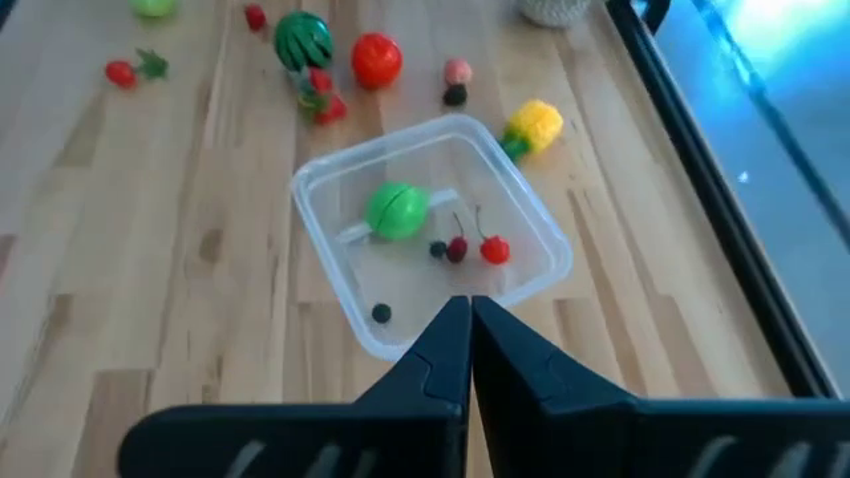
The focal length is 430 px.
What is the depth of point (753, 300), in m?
0.387
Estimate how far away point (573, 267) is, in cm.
39.1
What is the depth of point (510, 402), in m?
0.071
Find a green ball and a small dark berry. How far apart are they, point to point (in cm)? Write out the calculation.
Green ball: at (396, 210), depth ~ 35.5 cm
Small dark berry: at (456, 92), depth ~ 46.2 cm
Difference in the image plane ~ 14.6 cm
Depth difference = 46.2 - 35.5 = 10.7 cm
Distance = sqrt(difference in the image plane**2 + depth difference**2) = sqrt(14.6**2 + 10.7**2) = 18.1 cm
